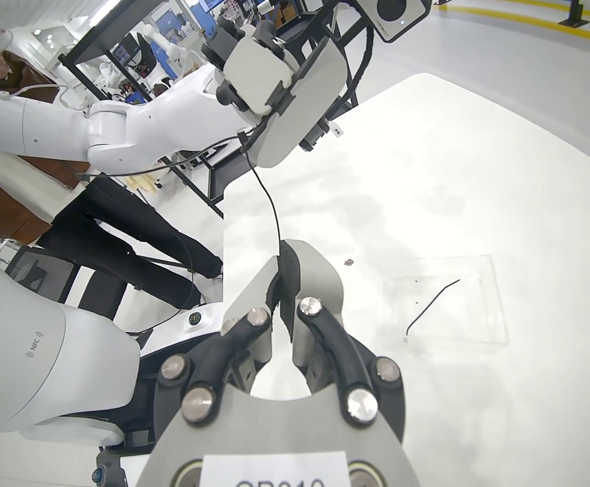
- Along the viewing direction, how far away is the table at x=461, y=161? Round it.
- approx. 0.33 meters
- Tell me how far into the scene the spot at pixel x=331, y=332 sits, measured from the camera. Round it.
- approx. 0.07 meters
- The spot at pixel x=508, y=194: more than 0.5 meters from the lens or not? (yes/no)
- no
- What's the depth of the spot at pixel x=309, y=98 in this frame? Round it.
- approx. 0.09 meters
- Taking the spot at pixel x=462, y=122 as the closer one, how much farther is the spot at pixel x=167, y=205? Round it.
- approx. 1.74 meters
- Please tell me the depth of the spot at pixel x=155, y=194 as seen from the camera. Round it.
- approx. 2.38 meters
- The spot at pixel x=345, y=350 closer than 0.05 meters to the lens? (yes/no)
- no
